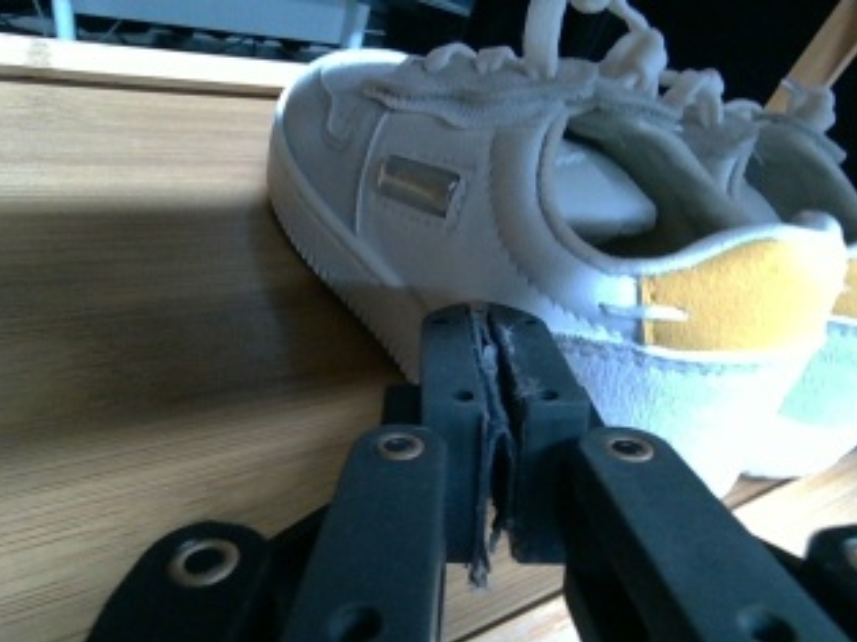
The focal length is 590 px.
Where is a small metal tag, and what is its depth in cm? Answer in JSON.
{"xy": [420, 186], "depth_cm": 12.0}
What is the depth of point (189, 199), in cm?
16.1
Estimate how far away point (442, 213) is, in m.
0.116
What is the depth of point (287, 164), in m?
0.148
